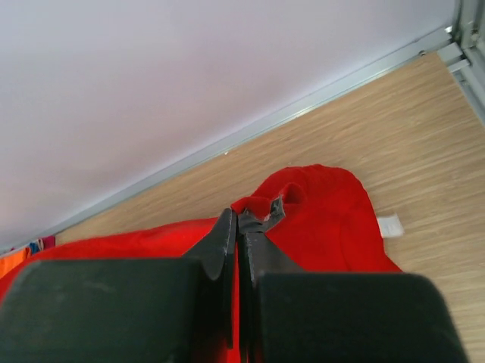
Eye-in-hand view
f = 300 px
**Question:** How about the small pale tag, does it exceed 2 in across? Write 1 for yes and 0 for no.
**Answer:** 0

**Question:** How far off is the small pale tag from whoever took this picture, in inches? No need to be exact. Answer in a sentence.
**Answer:** Seen from the camera, the small pale tag lies at a depth of 14 in.

